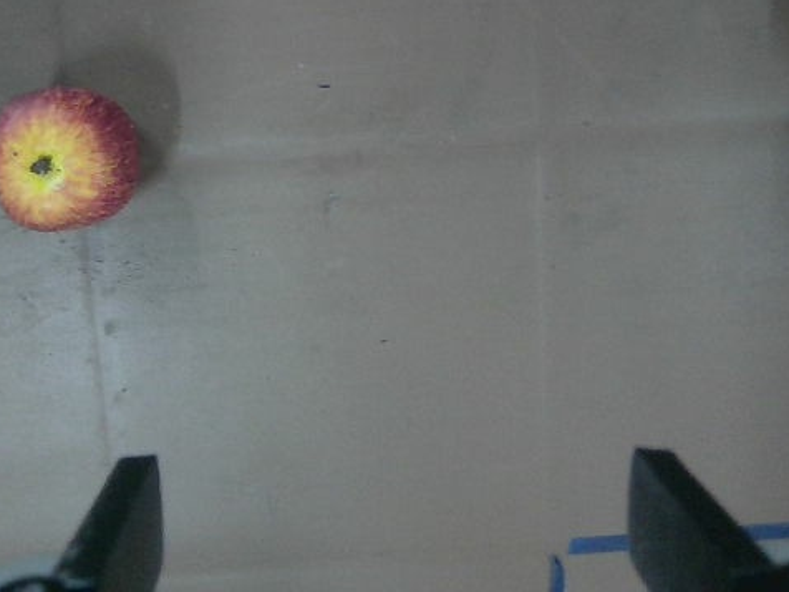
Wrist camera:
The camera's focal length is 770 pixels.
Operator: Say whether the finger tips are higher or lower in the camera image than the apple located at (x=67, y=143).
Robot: lower
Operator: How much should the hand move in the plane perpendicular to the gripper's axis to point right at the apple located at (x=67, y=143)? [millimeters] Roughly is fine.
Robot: left by 132 millimeters / up by 59 millimeters
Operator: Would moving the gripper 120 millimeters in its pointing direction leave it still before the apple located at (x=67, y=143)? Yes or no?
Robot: yes
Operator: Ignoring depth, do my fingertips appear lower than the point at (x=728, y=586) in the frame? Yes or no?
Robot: no
